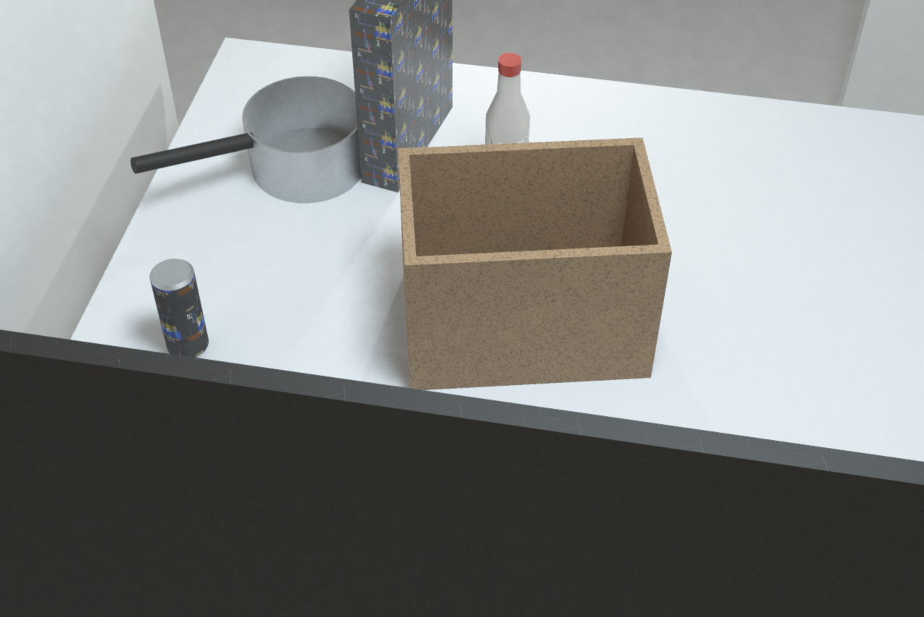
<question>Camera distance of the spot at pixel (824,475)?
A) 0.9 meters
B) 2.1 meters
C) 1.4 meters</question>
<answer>A) 0.9 meters</answer>
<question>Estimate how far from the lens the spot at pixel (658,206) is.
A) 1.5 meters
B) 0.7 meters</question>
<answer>A) 1.5 meters</answer>
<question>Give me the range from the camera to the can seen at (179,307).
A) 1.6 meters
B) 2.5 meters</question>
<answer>A) 1.6 meters</answer>
